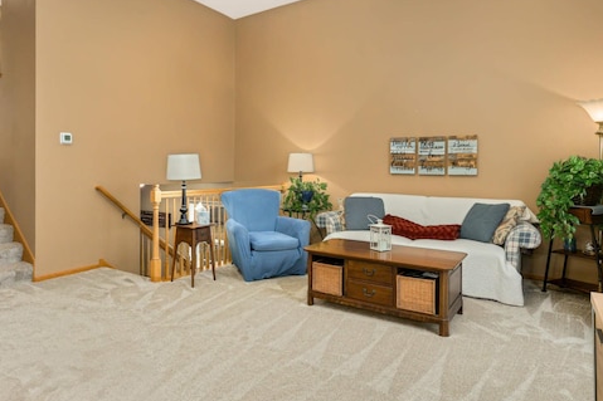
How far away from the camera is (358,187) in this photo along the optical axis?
18.9ft

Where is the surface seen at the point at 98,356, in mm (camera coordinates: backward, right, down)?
(-2658, -1272, 974)

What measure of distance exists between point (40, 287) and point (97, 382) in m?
2.18

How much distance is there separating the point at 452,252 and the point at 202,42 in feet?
15.2

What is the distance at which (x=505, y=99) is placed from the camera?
4.77 meters

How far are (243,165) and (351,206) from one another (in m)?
2.36

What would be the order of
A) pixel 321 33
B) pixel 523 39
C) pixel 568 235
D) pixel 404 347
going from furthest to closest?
pixel 321 33
pixel 523 39
pixel 568 235
pixel 404 347

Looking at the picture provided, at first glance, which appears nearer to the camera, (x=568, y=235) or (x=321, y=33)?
(x=568, y=235)

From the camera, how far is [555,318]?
11.8 ft

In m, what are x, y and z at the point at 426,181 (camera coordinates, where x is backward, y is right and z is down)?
(-5.27, 1.49, -0.24)

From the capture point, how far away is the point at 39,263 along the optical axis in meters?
4.24

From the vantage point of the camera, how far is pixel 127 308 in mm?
3521

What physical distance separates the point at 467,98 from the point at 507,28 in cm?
83

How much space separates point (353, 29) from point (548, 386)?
4.63 meters

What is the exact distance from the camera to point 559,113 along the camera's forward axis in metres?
4.50

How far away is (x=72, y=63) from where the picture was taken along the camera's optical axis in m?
4.43

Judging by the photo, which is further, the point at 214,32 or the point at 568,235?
the point at 214,32

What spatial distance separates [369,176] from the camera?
5.67 meters

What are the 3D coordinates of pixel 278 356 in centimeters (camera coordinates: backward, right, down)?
(-275, -15, 98)

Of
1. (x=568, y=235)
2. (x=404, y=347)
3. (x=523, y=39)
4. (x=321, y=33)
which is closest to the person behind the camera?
(x=404, y=347)

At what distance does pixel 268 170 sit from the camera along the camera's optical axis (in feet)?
21.6

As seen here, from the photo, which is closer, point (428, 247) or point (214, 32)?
point (428, 247)

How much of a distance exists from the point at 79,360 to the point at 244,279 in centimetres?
202
